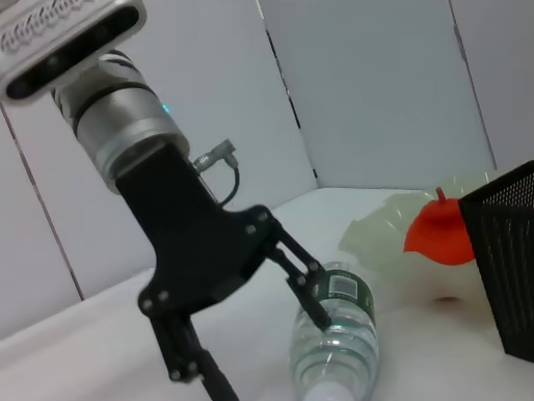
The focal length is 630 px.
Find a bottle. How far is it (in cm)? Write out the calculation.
Location: (335, 362)
Edges: (294, 331), (375, 331)
Apparent size = 375 − 294 = 81 px
Actual size ≈ 5.7 cm
Distance = focal length × actual size / apparent size = 630 × 5.7 / 81 = 44.3 cm
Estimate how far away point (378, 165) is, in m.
0.927
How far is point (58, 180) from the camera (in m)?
0.865
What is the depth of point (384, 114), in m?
0.869
